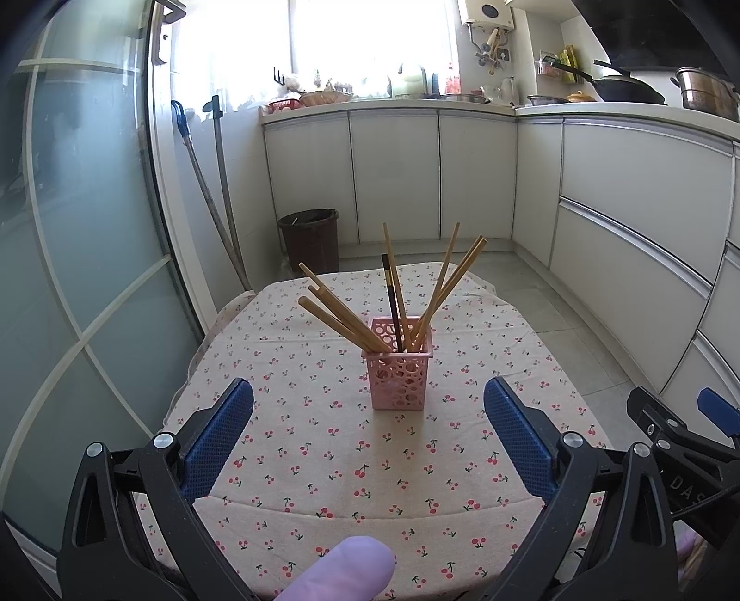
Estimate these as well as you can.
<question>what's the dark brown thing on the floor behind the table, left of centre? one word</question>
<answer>bin</answer>
<question>What's the range from the camera to the point at column 411, row 78?</question>
<answer>128.0 centimetres</answer>
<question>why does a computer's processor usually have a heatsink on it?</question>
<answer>It carries heat away so the processor doesn't overheat.</answer>
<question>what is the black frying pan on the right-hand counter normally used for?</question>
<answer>It's used for frying food on a stove.</answer>
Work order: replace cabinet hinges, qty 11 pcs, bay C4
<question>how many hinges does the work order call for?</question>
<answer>11 pcs</answer>
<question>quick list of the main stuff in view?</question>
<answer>chopsticks, pink holder, cherry-print tablecloth, bin, cabinets, pans</answer>
<question>which of the chopsticks at column 342, row 318 and the pink holder at column 399, row 364 does the camera see from farther away</question>
<answer>the pink holder</answer>
<question>Which object, the point at column 607, row 279 or the point at column 339, row 511, has more distance to the camera?</question>
<answer>the point at column 607, row 279</answer>
